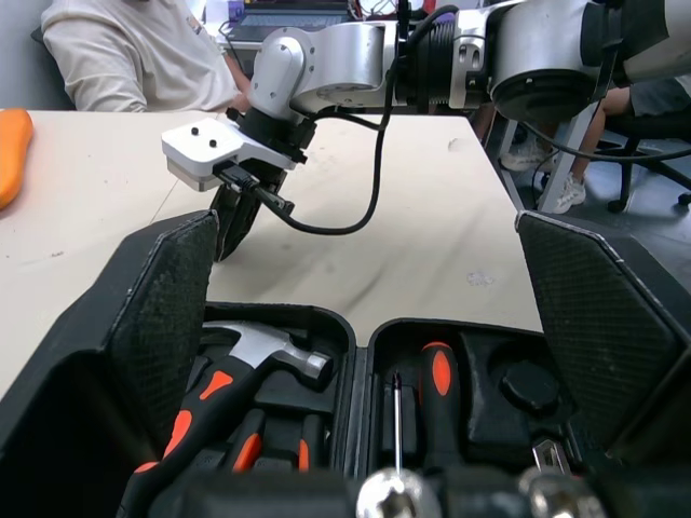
Q: Depth reading at the hammer near x=255, y=357?
A: approximately 26.3 cm
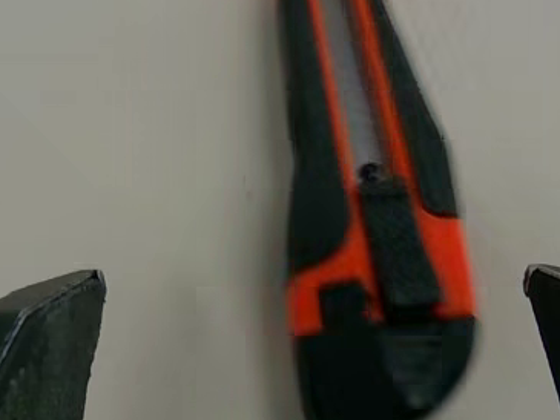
Q: Depth reading at the utility knife near x=365, y=247?
A: approximately 12.5 cm
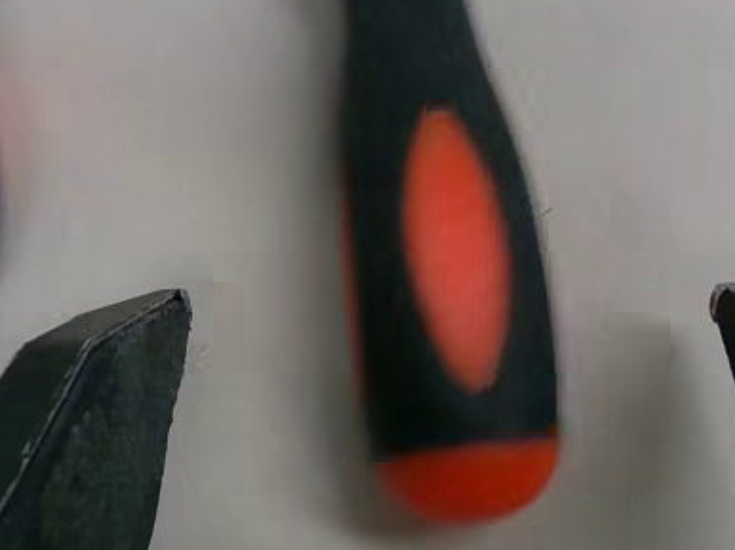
Q: Depth reading at the black-and-orange screwdriver near x=444, y=265?
A: approximately 9.2 cm
